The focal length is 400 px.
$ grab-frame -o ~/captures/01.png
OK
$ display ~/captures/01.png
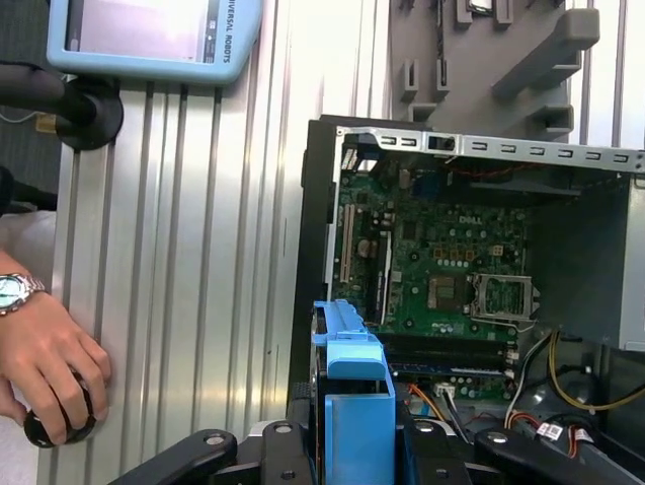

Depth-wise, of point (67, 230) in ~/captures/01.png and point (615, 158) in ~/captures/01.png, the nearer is point (615, 158) in ~/captures/01.png.
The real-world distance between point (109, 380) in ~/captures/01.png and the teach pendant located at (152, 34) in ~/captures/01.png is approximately 39.7 centimeters.
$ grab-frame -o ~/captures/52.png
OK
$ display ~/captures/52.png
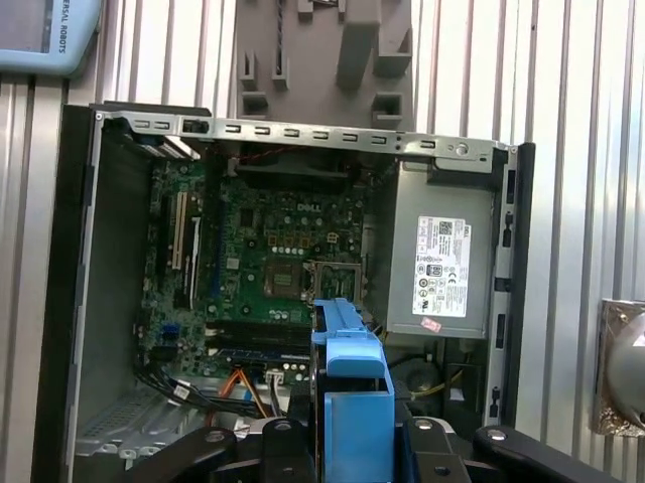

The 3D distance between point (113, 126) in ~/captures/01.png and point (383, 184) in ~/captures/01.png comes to 31.9 centimeters.
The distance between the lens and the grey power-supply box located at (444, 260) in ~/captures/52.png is 31.5 centimeters.
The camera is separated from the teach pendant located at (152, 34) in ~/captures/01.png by 44.5 centimeters.
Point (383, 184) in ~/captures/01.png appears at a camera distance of 44.9 centimeters.
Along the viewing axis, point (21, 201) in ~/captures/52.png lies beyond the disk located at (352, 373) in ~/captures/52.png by 34.2 centimeters.
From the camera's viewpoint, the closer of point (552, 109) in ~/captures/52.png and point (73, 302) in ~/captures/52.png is point (73, 302) in ~/captures/52.png.
